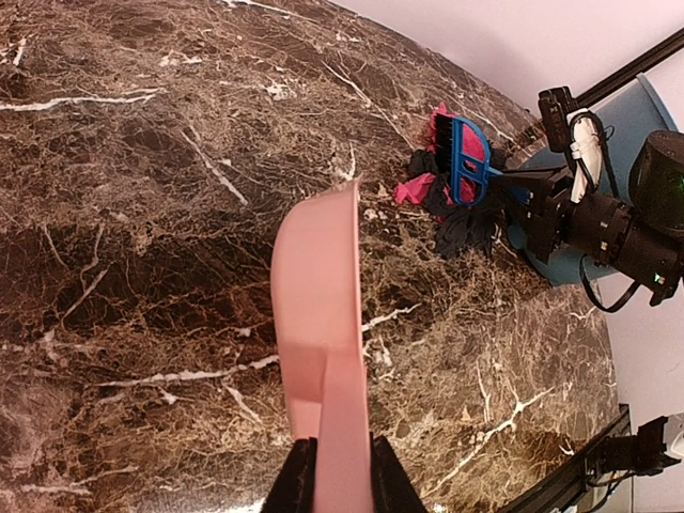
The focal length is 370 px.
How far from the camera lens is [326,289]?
0.123 meters

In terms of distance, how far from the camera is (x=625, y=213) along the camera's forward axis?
227 mm

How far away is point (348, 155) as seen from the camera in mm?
363

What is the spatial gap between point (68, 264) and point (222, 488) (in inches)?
7.13

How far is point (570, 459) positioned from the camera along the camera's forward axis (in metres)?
0.406

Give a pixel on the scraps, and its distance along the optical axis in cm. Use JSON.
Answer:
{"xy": [428, 188], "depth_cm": 38.7}

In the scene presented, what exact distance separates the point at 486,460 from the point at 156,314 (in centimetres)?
34.6

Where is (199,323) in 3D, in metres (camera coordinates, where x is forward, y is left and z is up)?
(0.237, 0.091, -0.045)

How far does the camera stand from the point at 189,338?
0.754 feet

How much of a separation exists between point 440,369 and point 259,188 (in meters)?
0.235

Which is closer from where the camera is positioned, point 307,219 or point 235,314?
point 307,219

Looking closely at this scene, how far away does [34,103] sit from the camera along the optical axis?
0.695ft

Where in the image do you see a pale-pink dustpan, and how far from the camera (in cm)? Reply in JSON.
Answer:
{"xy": [314, 299], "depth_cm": 12.6}

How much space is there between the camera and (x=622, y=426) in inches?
21.13

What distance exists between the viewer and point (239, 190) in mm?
287

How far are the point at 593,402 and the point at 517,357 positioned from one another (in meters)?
0.268

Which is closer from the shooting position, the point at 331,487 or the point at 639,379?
the point at 331,487

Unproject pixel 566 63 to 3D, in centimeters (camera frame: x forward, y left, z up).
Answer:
(62.4, -52.3, 43.3)

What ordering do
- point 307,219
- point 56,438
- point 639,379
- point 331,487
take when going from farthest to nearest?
point 639,379
point 56,438
point 307,219
point 331,487
